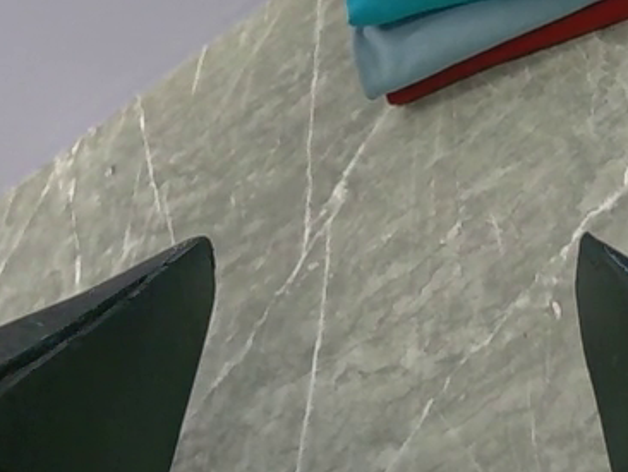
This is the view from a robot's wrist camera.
1. Please tell me the depth of point (x=229, y=321) as seen from the camera. Measure in centimetres.
Around 49.1cm
2. Looking at this photo, is point (x=148, y=302) or point (x=407, y=332) farther from where the picture was taken?
Point (x=407, y=332)
3. I'd like to know the distance between point (x=148, y=302) and point (x=215, y=217). Measure in centimetres.
Around 43.2cm
4. For this image, determine the depth of point (x=572, y=260). Measure in centimetres.
Around 34.7cm
5. Point (x=522, y=459) is how far from the camera? Measure in centimetres.
Around 32.3cm
6. distance from camera to point (x=316, y=35)? Measure in centimetres.
Around 57.7cm
7. What's the depth of point (x=215, y=217) in this frame? Measure in centimetres.
Around 55.0cm
